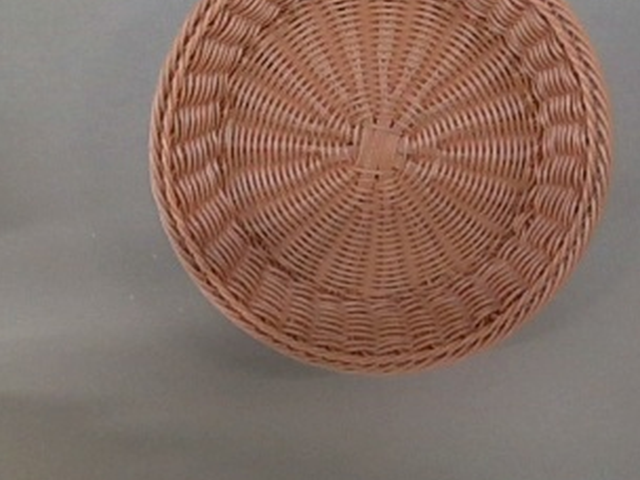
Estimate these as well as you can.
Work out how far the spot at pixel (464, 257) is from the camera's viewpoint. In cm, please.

57.1 cm

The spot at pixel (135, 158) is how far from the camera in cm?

58.0 cm

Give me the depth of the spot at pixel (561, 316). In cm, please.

59.1 cm

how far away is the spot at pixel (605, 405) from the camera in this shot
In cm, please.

60.5 cm

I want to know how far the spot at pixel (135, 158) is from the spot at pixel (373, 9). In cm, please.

19.5 cm

